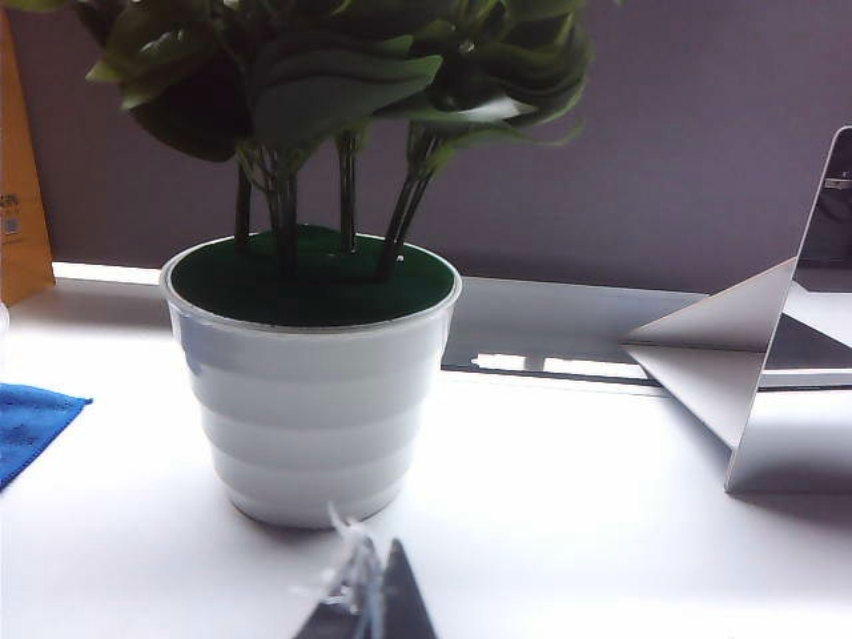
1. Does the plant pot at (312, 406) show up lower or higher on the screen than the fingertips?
higher
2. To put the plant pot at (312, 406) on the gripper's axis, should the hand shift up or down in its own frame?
down
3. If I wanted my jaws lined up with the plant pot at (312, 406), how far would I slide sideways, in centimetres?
5.3 cm left
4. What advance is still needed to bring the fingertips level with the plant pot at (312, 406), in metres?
0.170 m
